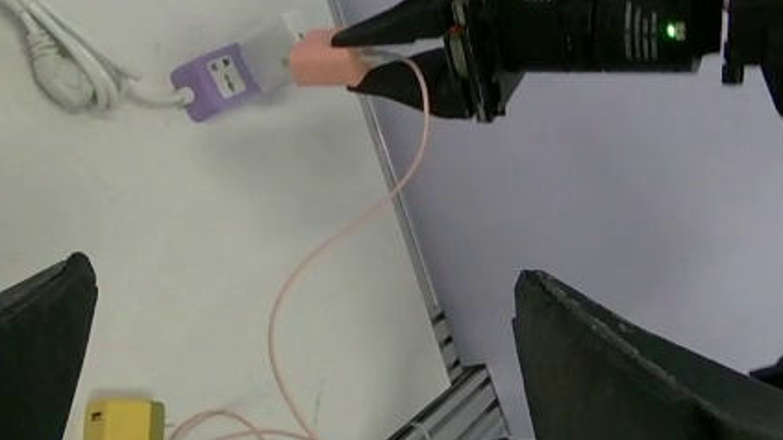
left or right: which way does the yellow plug at x=123, y=426 go to reach the pink plug at x=317, y=61?

Right

Down or up: in the picture, where is the yellow plug at x=123, y=426 compared with the pink plug at x=317, y=61?

Down

